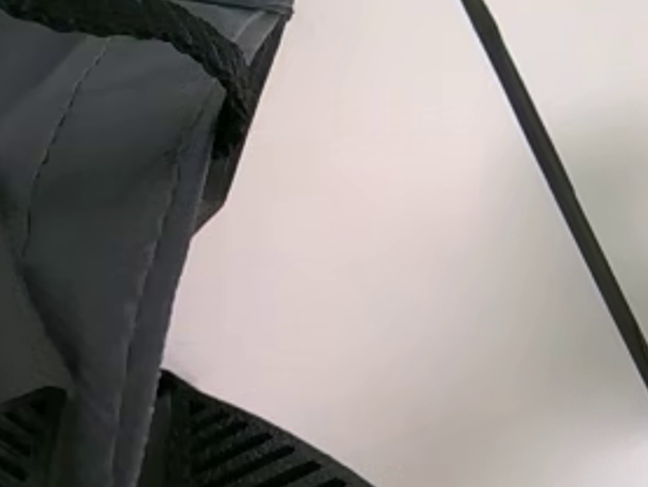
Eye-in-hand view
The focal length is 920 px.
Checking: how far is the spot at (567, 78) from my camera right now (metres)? 0.578 m.
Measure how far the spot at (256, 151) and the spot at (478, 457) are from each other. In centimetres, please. 17.9 cm.
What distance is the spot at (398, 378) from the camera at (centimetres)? 43.1 cm.
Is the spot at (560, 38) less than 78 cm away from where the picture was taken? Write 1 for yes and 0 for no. 1
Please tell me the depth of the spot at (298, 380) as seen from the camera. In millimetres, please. 399 mm.
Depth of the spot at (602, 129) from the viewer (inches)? 22.8 in.
